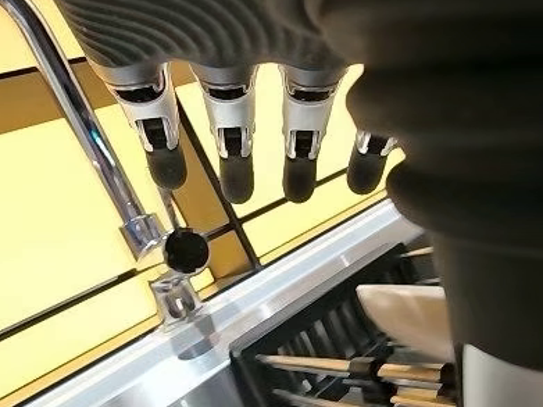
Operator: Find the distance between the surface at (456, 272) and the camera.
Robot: approx. 6.7 centimetres
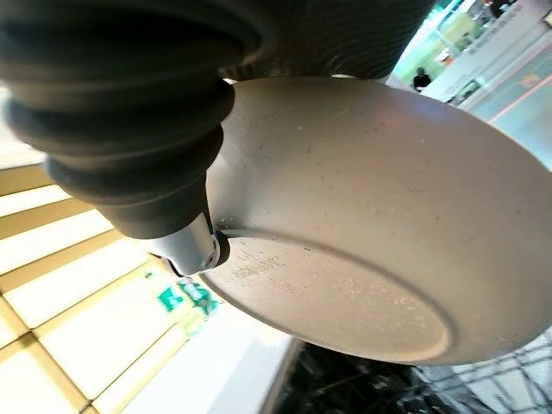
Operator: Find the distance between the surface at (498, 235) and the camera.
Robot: approx. 7.5 centimetres
